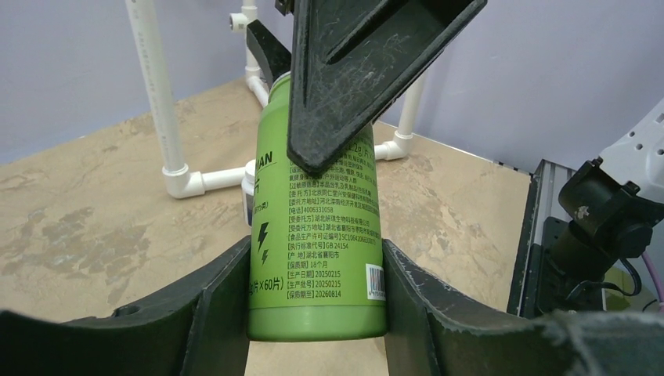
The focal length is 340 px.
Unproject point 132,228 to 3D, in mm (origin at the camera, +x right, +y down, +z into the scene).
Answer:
(-260, 50, 428)

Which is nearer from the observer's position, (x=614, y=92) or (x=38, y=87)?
(x=38, y=87)

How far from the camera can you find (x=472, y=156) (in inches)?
26.31

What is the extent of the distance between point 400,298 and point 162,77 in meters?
0.385

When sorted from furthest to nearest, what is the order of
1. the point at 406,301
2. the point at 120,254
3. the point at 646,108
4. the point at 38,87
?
the point at 646,108, the point at 38,87, the point at 120,254, the point at 406,301

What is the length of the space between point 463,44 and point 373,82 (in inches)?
24.56

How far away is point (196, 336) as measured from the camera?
79mm

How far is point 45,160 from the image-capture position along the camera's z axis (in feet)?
1.688

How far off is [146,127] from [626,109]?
84.5 cm

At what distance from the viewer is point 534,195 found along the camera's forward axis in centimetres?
58.6

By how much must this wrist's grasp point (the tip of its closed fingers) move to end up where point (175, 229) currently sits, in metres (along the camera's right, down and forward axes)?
(-0.201, 0.028, 0.286)

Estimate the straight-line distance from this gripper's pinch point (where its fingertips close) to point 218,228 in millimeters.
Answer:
332

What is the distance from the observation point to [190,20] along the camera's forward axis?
0.694m

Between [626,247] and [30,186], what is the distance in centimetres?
74.3

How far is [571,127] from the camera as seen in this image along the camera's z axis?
0.619 meters

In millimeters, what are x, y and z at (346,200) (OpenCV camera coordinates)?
(3, 4, 115)

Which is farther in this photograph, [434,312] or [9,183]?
[9,183]

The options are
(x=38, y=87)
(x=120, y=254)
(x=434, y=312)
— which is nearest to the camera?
(x=434, y=312)

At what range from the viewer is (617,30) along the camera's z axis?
521 millimetres

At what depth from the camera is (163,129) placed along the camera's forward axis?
1.349 feet

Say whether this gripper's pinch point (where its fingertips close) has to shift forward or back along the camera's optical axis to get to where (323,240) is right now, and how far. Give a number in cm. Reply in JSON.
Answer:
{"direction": "back", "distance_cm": 4.1}

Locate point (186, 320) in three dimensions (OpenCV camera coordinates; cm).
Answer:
(-3.3, 2.9, 7.3)

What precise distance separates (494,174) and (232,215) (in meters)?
0.469

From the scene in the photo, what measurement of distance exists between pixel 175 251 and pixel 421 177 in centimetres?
40.0

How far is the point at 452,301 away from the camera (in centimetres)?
8.1

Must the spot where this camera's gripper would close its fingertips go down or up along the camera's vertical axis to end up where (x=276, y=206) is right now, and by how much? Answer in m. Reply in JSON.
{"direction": "up", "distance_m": 0.019}

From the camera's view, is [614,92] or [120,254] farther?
[614,92]
